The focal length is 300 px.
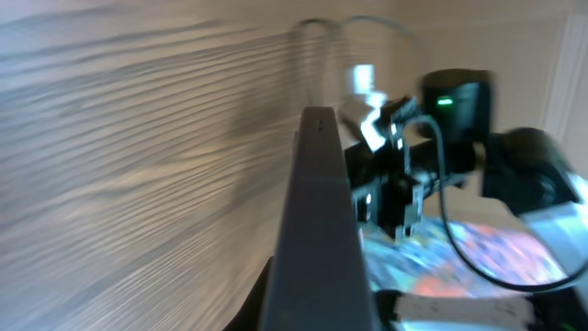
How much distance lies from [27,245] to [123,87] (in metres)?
0.12

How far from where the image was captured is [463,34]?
0.81 meters

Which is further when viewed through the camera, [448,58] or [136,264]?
[448,58]

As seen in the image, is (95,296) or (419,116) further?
(419,116)

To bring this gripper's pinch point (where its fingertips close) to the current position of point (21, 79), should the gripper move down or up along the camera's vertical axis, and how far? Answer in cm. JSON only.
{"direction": "up", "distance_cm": 8.4}

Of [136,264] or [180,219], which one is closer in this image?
[136,264]

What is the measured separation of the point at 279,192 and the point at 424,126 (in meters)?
0.22

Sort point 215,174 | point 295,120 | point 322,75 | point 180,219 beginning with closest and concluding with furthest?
point 180,219 → point 215,174 → point 295,120 → point 322,75

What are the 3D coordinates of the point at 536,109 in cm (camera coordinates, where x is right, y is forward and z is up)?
(64.0, 78.3, 15.0)

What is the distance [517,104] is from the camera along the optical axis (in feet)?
2.62

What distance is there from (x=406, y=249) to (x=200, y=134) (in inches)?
38.95

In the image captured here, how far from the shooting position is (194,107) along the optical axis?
11.09 inches

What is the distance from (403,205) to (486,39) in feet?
2.48

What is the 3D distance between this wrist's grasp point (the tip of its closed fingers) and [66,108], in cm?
18.9

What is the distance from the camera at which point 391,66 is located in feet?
3.04

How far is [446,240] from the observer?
1.02 m

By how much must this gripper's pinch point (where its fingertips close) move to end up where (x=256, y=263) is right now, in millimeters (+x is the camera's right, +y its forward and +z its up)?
(-50, 306, -97)

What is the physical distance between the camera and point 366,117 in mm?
263

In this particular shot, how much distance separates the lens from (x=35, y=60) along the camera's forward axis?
0.574 feet

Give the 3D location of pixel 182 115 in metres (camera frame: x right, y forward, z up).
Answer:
(-0.102, 0.271, 0.046)

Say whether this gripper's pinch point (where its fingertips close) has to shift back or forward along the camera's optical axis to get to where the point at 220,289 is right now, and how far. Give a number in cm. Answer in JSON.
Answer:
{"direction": "back", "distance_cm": 2.9}

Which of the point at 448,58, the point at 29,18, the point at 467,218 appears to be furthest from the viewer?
the point at 467,218

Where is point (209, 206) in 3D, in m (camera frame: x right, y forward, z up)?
(-0.090, 0.312, -0.042)

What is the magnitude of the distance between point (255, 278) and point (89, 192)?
0.828 ft

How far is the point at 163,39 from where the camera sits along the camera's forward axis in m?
0.25

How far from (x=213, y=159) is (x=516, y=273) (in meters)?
0.97

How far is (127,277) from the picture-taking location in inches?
9.43
